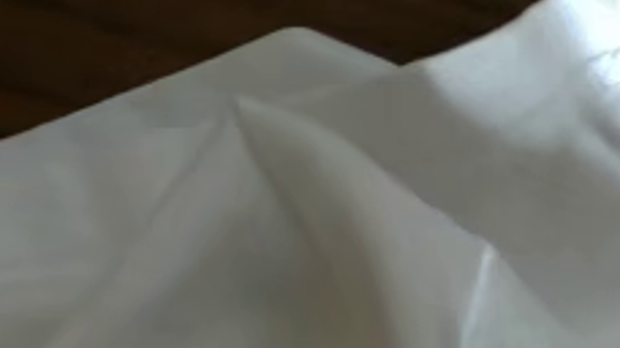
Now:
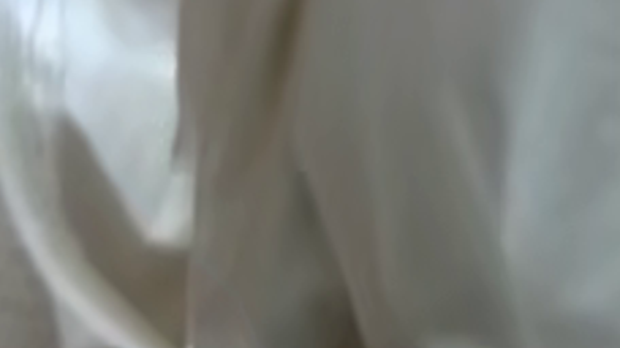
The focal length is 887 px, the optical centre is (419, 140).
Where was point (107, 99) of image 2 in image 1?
out of view
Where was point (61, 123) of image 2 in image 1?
out of view
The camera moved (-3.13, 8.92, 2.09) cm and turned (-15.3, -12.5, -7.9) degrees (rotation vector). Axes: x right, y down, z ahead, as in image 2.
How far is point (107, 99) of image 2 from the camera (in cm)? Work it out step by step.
Same point in image 1: out of view, so can't triangulate
Depth: about 14.6 cm
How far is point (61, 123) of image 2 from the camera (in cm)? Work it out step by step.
Same point in image 1: out of view, so can't triangulate
Depth: about 14.9 cm
